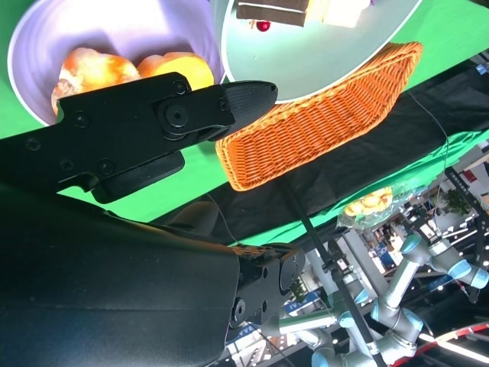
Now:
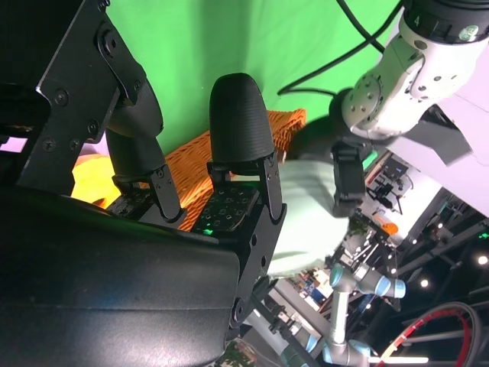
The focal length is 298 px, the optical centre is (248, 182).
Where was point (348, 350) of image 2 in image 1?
[398, 316]
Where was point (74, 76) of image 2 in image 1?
moved
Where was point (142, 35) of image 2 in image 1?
out of view
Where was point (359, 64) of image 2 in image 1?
out of view
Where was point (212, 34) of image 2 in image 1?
out of view
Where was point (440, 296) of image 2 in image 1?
out of view
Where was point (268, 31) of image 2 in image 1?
out of view
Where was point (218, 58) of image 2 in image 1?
out of view
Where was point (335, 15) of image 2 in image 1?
out of view
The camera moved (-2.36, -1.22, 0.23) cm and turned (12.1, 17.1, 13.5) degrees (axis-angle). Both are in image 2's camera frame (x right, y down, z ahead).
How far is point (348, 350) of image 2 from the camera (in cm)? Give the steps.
Match in image 1: (398, 316)
Lens distortion: small
Without the rotation = (398, 316) rotated by (-12.1, -17.1, -13.5) degrees = (342, 348)
Disparity in x = 342 - 348 = -6 px, too small to triangulate
Estimated depth: about 149.8 cm
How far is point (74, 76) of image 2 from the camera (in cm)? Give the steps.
Match in image 1: it moved, so can't triangulate
Estimated depth: about 6.2 cm
